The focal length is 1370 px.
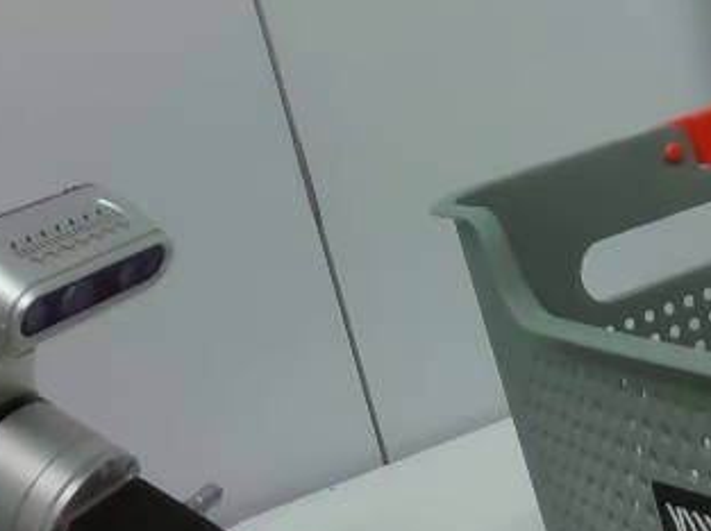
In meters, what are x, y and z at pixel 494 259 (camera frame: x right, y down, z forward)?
(0.047, -0.002, 0.466)

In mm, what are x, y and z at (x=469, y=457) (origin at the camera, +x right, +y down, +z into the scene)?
(71, 120, 857)

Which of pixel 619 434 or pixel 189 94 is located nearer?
pixel 619 434

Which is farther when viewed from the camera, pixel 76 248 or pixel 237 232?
pixel 237 232

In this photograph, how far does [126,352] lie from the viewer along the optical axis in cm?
85.1

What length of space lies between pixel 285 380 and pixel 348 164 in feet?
0.470

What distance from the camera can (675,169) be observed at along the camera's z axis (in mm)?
577

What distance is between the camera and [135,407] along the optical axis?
0.857 metres

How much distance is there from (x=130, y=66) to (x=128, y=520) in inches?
14.94

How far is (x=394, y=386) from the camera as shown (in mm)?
897

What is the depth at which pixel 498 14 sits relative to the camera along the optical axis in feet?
2.890

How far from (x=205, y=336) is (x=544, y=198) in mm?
362

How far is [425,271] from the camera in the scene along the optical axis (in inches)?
35.14

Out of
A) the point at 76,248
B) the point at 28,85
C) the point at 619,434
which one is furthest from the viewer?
the point at 28,85

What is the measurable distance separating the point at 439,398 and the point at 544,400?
1.409ft

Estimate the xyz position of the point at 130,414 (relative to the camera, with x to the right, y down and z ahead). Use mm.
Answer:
(-138, 92, 857)

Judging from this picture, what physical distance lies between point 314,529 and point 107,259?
335 millimetres

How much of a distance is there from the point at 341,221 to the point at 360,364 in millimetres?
94

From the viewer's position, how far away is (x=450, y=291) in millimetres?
898

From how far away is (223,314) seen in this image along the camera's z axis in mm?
863

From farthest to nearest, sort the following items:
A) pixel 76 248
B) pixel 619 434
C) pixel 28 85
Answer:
pixel 28 85 > pixel 76 248 > pixel 619 434

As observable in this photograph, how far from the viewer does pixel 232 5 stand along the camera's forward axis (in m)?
0.839

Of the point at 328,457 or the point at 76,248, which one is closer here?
the point at 76,248
